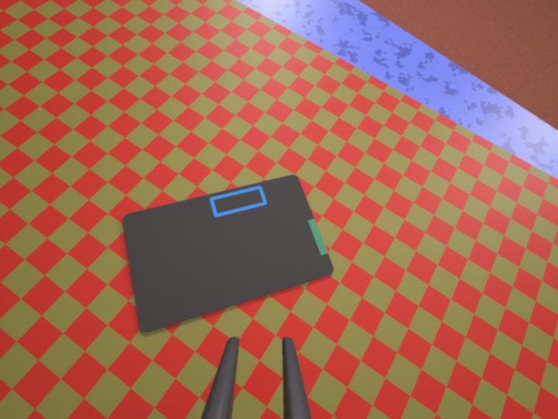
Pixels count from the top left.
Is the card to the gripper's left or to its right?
Left, judging by the image.

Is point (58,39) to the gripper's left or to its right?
Left, judging by the image.

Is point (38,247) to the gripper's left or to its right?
Left, judging by the image.

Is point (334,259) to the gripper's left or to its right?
Right, judging by the image.

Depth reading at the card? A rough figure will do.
Close to 15 cm.

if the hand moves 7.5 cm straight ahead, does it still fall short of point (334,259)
no

